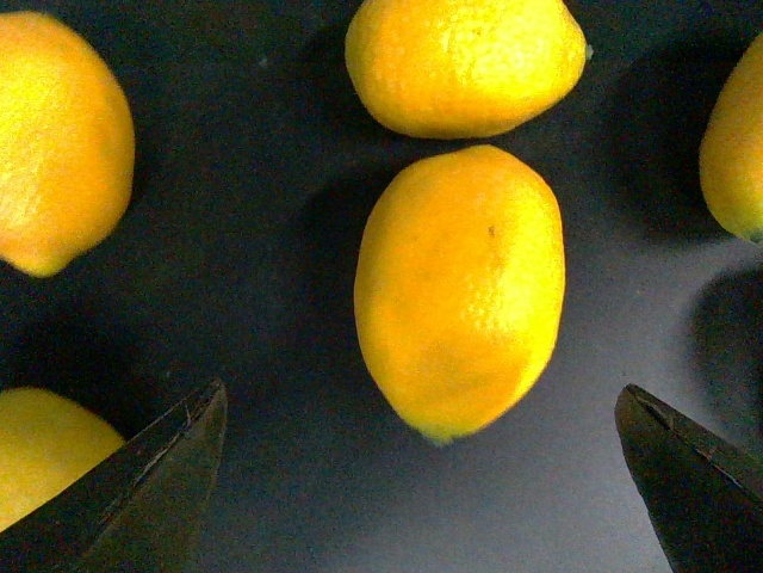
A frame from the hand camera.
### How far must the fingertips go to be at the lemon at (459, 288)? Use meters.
0.033 metres.

